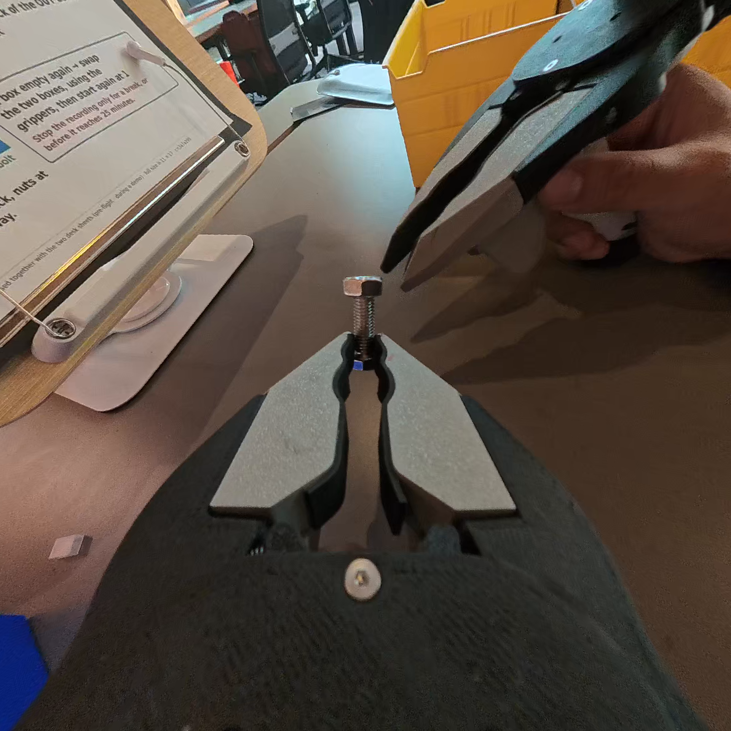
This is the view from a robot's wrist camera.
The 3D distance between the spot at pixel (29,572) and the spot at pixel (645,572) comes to 33cm.
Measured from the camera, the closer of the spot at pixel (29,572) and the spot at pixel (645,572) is the spot at pixel (645,572).
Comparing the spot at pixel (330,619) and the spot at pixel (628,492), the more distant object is the spot at pixel (628,492).
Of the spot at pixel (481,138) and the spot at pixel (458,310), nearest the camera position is the spot at pixel (481,138).
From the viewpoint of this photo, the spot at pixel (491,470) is 7cm away.
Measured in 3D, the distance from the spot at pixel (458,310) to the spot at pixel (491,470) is 16cm.
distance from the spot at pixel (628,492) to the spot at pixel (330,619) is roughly 16cm
